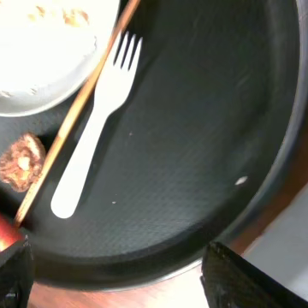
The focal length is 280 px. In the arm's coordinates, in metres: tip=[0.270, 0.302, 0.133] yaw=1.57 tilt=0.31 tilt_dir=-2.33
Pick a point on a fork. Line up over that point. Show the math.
Fork: at (96, 112)
Spot straight below the gripper: (157, 162)
Offset right in the image ≈ -0.048 m
Offset up in the image ≈ 0.039 m
Image right, in the arm's axes = (cos(yaw), sin(yaw)) = (cos(1.57), sin(1.57)) = (0.001, 1.000)
Image up, in the arm's axes = (-sin(yaw), cos(yaw)) = (-1.000, 0.001)
Move = offset right × image right + offset up × image up = -0.048 × (0.001, 1.000) + 0.039 × (-1.000, 0.001) = (-0.039, -0.048) m
New position = tip + move = (0.270, 0.302) + (-0.039, -0.048) = (0.231, 0.254) m
Length of the move = √((-0.039)² + (-0.048)²) = 0.062 m
Already lined up (within 0.02 m)? 0.062 ≥ 0.02, so no
